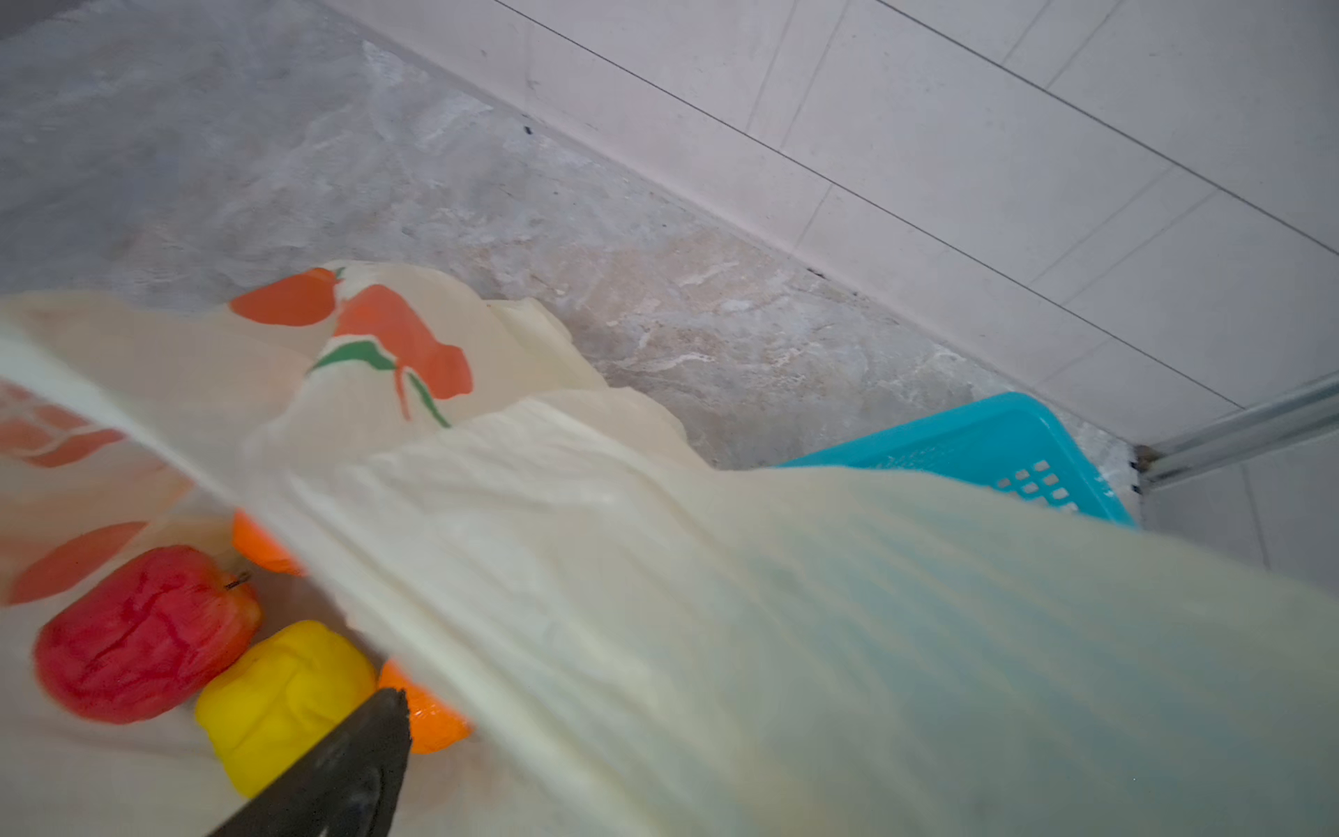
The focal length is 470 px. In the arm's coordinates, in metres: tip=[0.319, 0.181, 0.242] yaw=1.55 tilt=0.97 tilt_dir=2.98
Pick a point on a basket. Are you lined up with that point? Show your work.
Basket: pixel (997, 443)
Spot straight below the gripper: (571, 714)
Offset right in the image ≈ 0.313 m
Offset up in the image ≈ 0.169 m
Image right, in the arm's axes = (cos(yaw), sin(yaw)) = (cos(1.55), sin(1.55)) = (0.021, 1.000)
Image up, in the arm's axes = (-sin(yaw), cos(yaw)) = (-1.000, 0.021)
Move = offset right × image right + offset up × image up = 0.313 × (0.021, 1.000) + 0.169 × (-1.000, 0.021) = (-0.162, 0.317) m
Target = tip + move = (0.319, 0.181) + (-0.162, 0.317) = (0.157, 0.498) m
Length of the move = √((-0.162)² + 0.317²) = 0.356 m
Lined up (within 0.02 m)? 0.356 ≥ 0.02, so no
